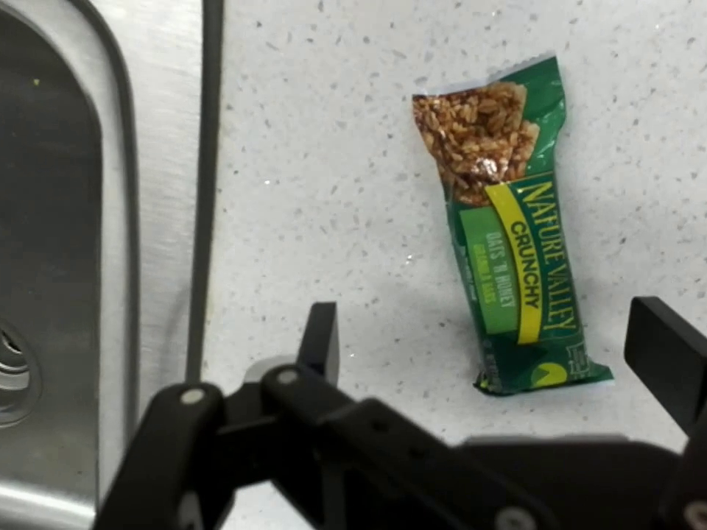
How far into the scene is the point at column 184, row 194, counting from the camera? 22.5cm
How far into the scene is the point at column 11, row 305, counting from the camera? 42.1cm
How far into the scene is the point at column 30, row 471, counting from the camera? 48.4cm
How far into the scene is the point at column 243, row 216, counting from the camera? 22.8cm
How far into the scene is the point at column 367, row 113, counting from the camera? 20.6cm
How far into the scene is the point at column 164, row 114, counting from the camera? 21.4cm
